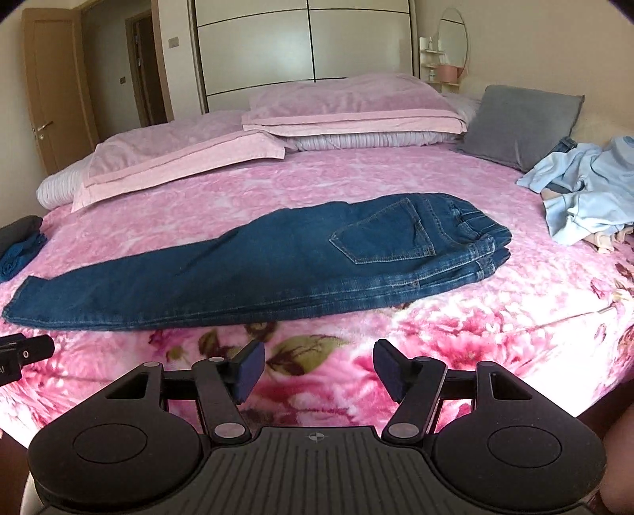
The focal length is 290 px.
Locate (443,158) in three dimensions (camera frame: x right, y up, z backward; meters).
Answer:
(0.395, 0.372, -0.818)

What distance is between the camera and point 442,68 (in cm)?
138.0

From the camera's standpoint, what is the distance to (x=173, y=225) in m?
0.59

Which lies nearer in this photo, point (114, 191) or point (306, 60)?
point (114, 191)

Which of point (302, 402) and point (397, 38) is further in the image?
point (397, 38)

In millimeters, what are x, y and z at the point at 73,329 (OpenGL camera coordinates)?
(-367, -78, -329)

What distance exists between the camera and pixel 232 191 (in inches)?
27.70

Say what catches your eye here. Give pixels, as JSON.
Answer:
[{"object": "crumpled pale blue garment", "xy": [587, 190]}]

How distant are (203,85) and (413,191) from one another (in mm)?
1839

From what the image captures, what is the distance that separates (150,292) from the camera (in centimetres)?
37.3

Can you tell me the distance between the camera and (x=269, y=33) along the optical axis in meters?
1.55

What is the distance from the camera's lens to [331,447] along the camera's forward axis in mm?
54

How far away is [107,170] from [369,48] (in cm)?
190.8

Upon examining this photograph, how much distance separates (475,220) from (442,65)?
163.7 cm

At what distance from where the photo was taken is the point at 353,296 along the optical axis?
0.34 m

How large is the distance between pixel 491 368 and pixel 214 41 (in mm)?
2351

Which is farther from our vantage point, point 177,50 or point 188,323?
point 177,50

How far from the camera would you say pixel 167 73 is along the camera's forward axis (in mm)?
1442
